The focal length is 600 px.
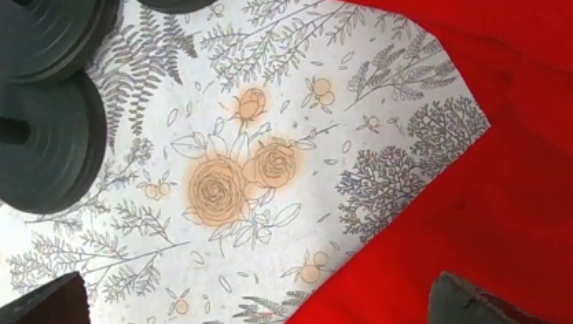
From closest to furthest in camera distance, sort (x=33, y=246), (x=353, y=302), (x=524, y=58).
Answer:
(x=524, y=58) < (x=353, y=302) < (x=33, y=246)

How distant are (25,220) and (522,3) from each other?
13.78 inches

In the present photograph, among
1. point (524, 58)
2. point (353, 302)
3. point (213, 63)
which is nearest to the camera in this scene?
point (524, 58)

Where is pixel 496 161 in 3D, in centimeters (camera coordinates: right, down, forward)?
(10.3, 0.0, 29.9)

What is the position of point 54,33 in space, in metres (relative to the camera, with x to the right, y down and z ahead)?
(-0.151, -0.083, 0.387)

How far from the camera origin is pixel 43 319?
0.114m

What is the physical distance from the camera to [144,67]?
1.284 ft

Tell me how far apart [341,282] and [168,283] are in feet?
0.386

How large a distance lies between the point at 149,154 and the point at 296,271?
0.125 metres

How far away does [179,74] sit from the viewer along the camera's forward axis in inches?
15.01

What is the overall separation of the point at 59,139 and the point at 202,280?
0.136m

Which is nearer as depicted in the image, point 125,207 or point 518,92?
point 518,92

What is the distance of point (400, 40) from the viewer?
330 millimetres

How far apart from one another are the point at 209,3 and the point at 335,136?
11.8cm

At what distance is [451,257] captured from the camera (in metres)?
0.302

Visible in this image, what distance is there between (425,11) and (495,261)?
12.7 cm

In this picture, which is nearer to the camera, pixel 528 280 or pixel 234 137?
pixel 528 280

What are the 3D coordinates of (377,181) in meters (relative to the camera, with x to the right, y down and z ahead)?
(0.049, 0.011, 0.329)

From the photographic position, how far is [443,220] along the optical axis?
30.5cm

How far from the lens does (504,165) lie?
297mm

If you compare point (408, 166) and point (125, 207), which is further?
point (125, 207)

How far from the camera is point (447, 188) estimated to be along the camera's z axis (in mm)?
306

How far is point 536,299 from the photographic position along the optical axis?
0.932ft
